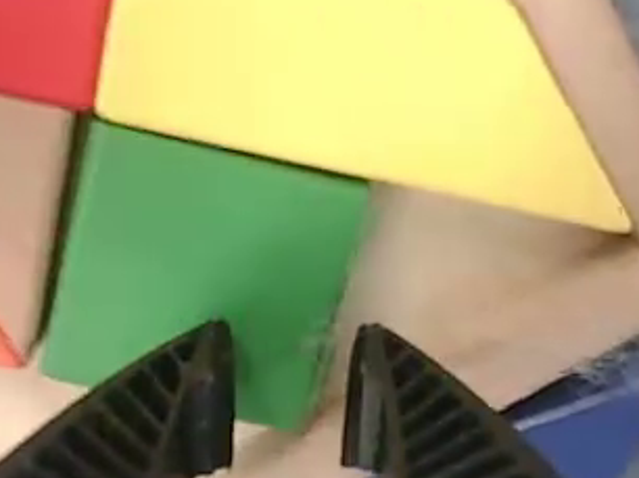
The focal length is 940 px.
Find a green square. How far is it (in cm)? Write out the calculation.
Location: (188, 236)
Endpoints: (63, 246), (336, 308)
Size in the image = √((336 - 63)² + (308 - 246)²) = 280 px
Real size ≈ 3.6 cm
Depth = focal length · real size / size in the image = 940 · 3.6 / 280 = 12.1 cm
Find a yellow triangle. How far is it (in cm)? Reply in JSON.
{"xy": [314, 13], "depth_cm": 11.3}
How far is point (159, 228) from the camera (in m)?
0.121
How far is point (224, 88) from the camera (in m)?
0.115
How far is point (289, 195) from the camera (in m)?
0.120
